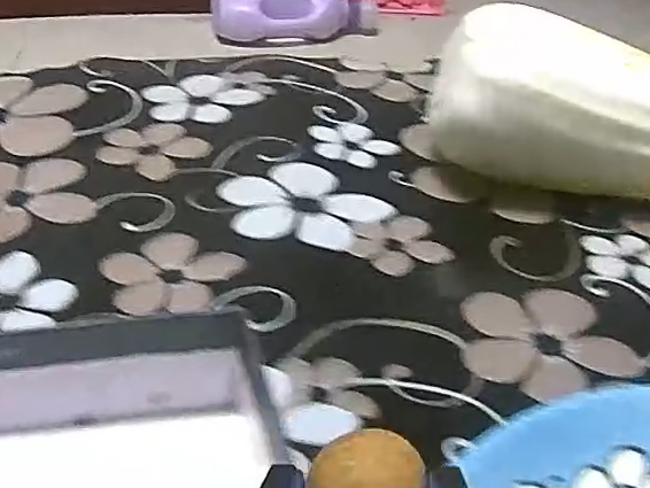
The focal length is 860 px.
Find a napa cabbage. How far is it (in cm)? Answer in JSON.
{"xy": [610, 125], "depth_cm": 39.1}
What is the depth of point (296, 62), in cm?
51.8
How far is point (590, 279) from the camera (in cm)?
38.0
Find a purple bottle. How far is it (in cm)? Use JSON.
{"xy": [288, 10], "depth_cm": 160.0}
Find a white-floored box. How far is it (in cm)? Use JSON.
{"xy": [93, 487], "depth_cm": 25.6}
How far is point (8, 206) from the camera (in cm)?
37.1
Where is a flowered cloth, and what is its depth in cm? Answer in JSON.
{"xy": [93, 211], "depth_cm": 37.4}
